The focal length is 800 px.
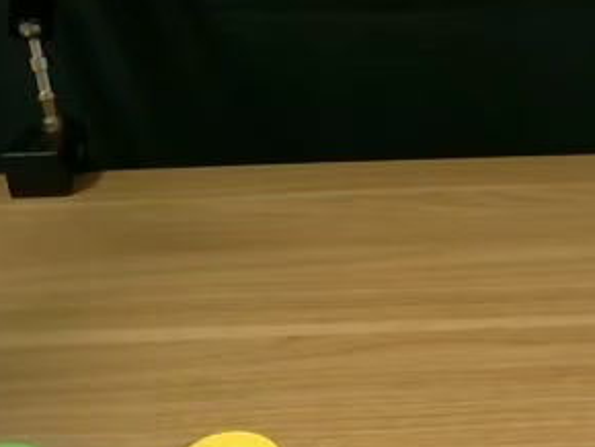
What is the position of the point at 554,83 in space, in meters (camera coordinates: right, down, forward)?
(0.229, -0.125, 0.705)

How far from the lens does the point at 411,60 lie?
0.71m

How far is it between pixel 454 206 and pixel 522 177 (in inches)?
2.85

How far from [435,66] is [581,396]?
1.348 feet

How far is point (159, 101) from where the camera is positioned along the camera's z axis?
74.2 cm

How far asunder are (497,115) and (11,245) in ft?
1.41

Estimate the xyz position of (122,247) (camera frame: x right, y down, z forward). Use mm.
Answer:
(-113, 16, 522)

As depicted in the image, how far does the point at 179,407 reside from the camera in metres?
0.37

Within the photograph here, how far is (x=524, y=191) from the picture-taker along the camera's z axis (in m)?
0.56

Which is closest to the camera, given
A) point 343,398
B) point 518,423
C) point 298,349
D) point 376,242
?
point 518,423

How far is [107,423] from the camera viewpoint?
36.5 centimetres

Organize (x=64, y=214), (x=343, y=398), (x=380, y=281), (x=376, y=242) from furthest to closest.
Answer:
1. (x=64, y=214)
2. (x=376, y=242)
3. (x=380, y=281)
4. (x=343, y=398)

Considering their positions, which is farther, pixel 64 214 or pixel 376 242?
pixel 64 214

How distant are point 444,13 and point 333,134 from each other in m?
0.15

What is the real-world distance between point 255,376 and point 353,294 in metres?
0.09

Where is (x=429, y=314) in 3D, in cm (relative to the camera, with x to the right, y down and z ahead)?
(7.2, 5.0, 42.8)

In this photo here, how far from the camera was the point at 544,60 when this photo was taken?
0.70 meters

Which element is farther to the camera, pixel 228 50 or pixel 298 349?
pixel 228 50

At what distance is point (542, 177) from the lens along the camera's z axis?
0.58 metres

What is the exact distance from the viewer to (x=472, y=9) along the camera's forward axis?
0.68 meters

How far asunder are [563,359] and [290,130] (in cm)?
41.5

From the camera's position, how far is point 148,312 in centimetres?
44.9
